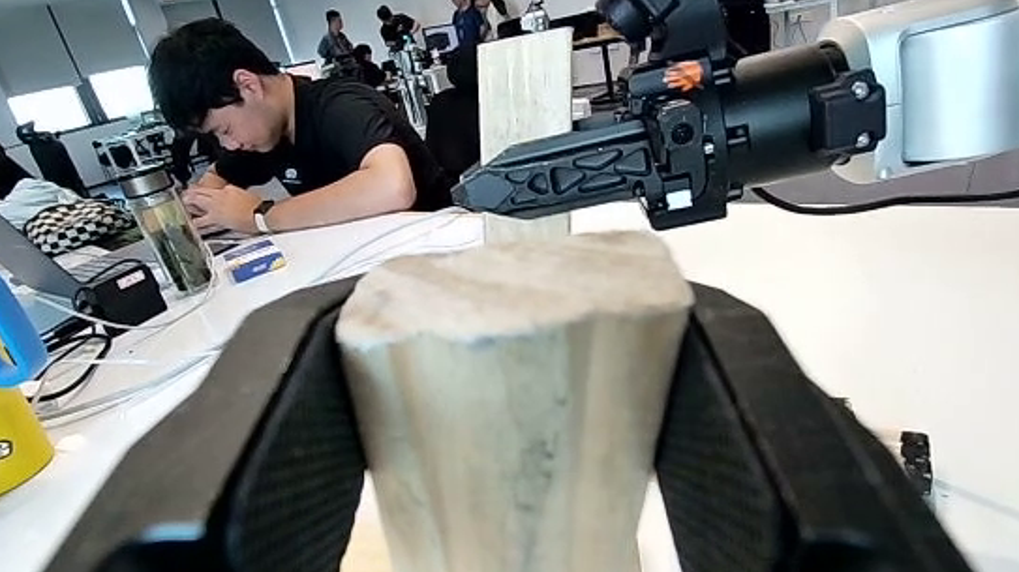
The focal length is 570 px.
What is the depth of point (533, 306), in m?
0.072
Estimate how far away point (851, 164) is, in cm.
19.1
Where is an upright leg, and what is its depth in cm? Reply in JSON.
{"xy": [520, 413], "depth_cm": 7.2}
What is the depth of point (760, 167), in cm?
19.4
